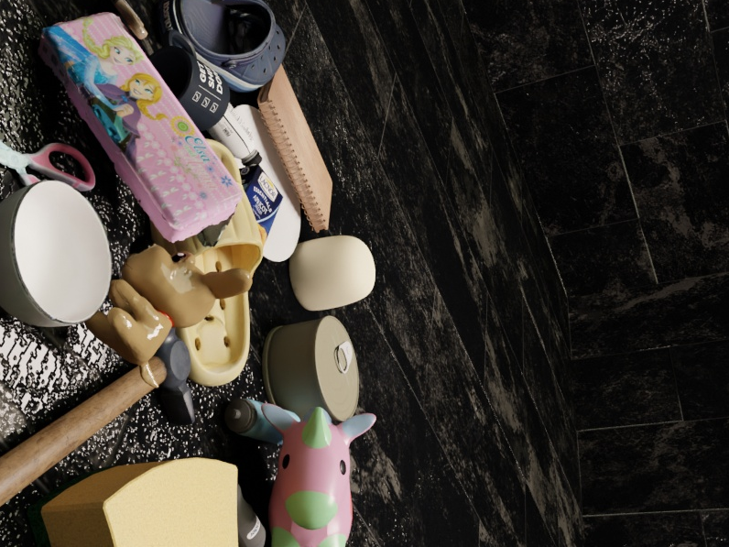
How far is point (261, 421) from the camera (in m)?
0.920
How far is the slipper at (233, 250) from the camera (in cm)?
85.7
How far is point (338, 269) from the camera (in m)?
1.112
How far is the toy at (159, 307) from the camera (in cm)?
71.5
